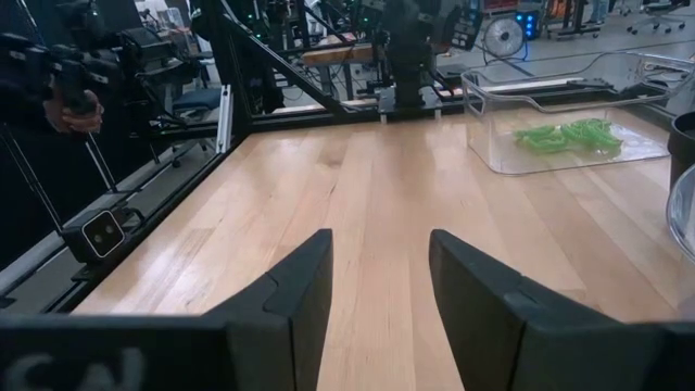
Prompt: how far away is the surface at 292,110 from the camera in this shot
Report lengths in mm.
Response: It's about 826 mm away.

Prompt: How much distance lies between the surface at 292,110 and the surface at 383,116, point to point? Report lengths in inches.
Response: It comes to 9.0 in.

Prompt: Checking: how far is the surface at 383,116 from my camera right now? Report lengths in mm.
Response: Its depth is about 727 mm.

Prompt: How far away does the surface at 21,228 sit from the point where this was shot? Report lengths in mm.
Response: Approximately 2287 mm.

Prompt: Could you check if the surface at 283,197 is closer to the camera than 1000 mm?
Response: Yes

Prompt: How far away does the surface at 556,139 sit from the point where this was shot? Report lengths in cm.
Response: I'd estimate 52.5 cm.

